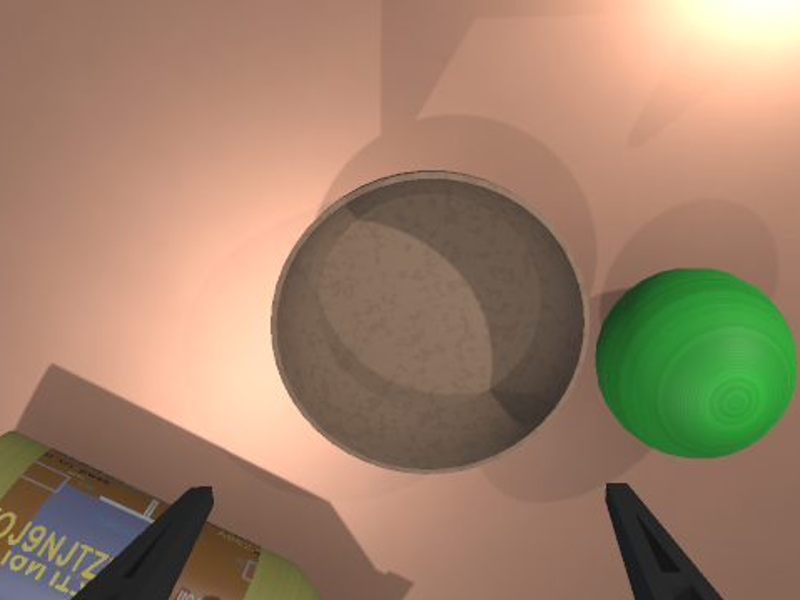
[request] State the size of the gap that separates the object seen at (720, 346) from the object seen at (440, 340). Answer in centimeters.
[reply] About 0.5 cm.
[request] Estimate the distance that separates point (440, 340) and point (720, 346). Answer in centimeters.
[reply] About 10.4 cm.
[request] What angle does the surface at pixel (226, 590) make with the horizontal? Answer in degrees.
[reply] About 63 degrees.
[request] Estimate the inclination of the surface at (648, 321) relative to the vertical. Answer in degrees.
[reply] About 25 degrees.
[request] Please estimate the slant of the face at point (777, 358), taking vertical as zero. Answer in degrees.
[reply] About 54 degrees.
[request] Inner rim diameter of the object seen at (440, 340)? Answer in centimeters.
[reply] About 10.3 cm.
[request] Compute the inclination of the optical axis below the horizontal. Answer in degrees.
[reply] About 73 degrees.
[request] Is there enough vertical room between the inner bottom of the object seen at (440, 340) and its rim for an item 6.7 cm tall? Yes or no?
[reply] No.
